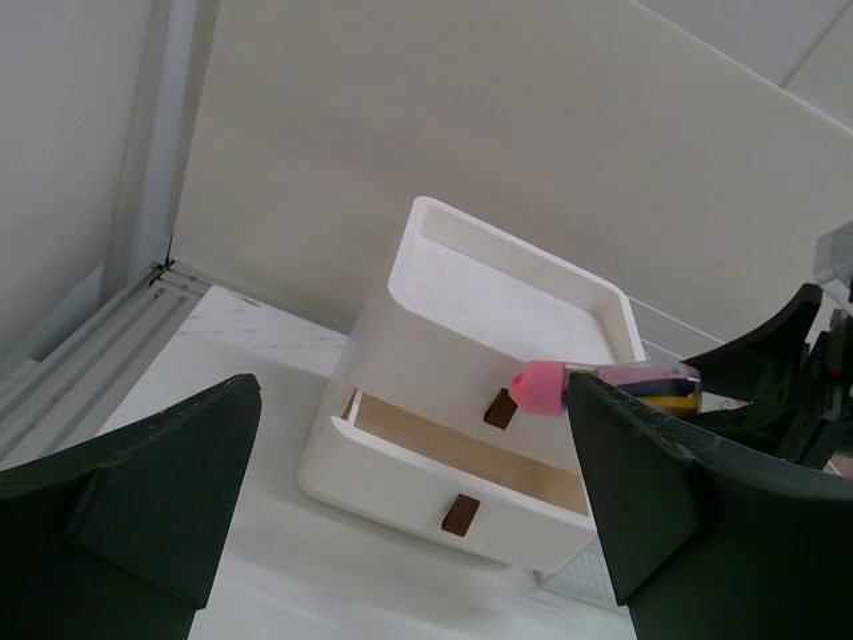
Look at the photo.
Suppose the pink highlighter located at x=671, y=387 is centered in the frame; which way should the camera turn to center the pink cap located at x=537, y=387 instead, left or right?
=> left
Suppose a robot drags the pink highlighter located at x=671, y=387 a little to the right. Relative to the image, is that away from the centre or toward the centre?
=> away from the centre
